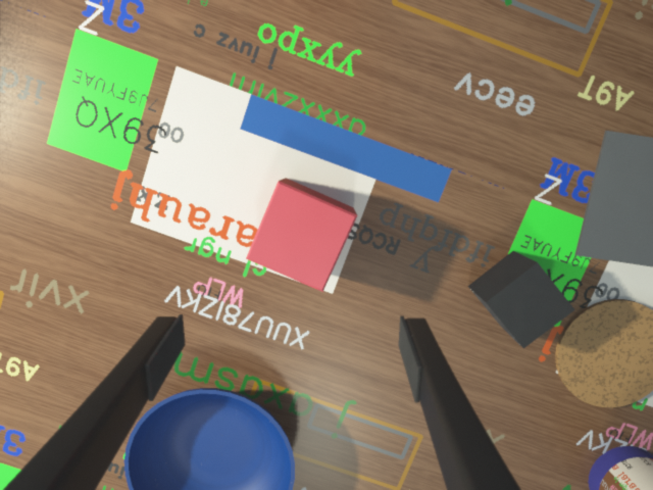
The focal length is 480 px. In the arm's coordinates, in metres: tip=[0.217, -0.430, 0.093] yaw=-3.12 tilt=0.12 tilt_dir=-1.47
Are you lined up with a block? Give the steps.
Block: pixel (302, 234)
Where the gripper would land: (311, 243)
Offset right in the image ≈ -0.006 m
Offset up in the image ≈ 0.006 m
Image right, in the arm's axes = (cos(yaw), sin(yaw)) = (cos(-3.12), sin(-3.12)) = (-1.000, -0.022)
Image up, in the arm's axes = (-sin(yaw), cos(yaw)) = (0.022, -1.000)
Move = offset right * image right + offset up * image up = -0.006 * (-1.000, -0.022) + 0.006 * (0.022, -1.000) = (0.006, -0.006) m
New position = tip + move = (0.217, -0.430) + (0.006, -0.006) = (0.223, -0.436) m
Length of the move = sqrt(0.006^2 + (-0.006)^2) = 0.008 m
Lined up (within 0.02 m)? 0.008 < 0.02, so yes
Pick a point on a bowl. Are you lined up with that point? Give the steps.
Bowl: pixel (208, 445)
Where the gripper would land: (311, 243)
Offset right in the image ≈ -0.083 m
Offset up in the image ≈ -0.170 m
Image right, in the arm's axes = (cos(yaw), sin(yaw)) = (cos(-3.12), sin(-3.12)) = (-1.000, -0.022)
Image up, in the arm's axes = (-sin(yaw), cos(yaw)) = (0.022, -1.000)
Move = offset right * image right + offset up * image up = -0.083 * (-1.000, -0.022) + (-0.170) * (0.022, -1.000) = (0.079, 0.172) m
New position = tip + move = (0.217, -0.430) + (0.079, 0.172) = (0.296, -0.258) m
Length of the move = sqrt(0.079^2 + 0.172^2) = 0.189 m
Lined up (within 0.02 m)? 0.189 >= 0.02, so no
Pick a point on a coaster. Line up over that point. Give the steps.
Coaster: pixel (608, 353)
Where the gripper would land: (311, 243)
Offset right in the image ≈ 0.221 m
Offset up in the image ≈ -0.090 m
Image right, in the arm's axes = (cos(yaw), sin(yaw)) = (cos(-3.12), sin(-3.12)) = (-1.000, -0.022)
Image up, in the arm's axes = (-sin(yaw), cos(yaw)) = (0.022, -1.000)
Move = offset right * image right + offset up * image up = 0.221 * (-1.000, -0.022) + (-0.090) * (0.022, -1.000) = (-0.223, 0.085) m
New position = tip + move = (0.217, -0.430) + (-0.223, 0.085) = (-0.006, -0.345) m
Length of the move = sqrt((-0.223)^2 + 0.085^2) = 0.239 m
Lined up to begin with (within 0.02 m)? 0.239 >= 0.02, so no
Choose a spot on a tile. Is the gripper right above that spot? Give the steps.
Tile: pixel (620, 202)
Where the gripper would land: (311, 243)
Offset right in the image ≈ 0.219 m
Offset up in the image ≈ 0.023 m
Image right, in the arm's axes = (cos(yaw), sin(yaw)) = (cos(-3.12), sin(-3.12)) = (-1.000, -0.022)
Image up, in the arm's axes = (-sin(yaw), cos(yaw)) = (0.022, -1.000)
Move = offset right * image right + offset up * image up = 0.219 * (-1.000, -0.022) + 0.023 * (0.022, -1.000) = (-0.218, -0.028) m
New position = tip + move = (0.217, -0.430) + (-0.218, -0.028) = (-0.001, -0.458) m
Length of the move = sqrt((-0.218)^2 + (-0.028)^2) = 0.220 m
Lined up (within 0.02 m)? 0.220 >= 0.02, so no
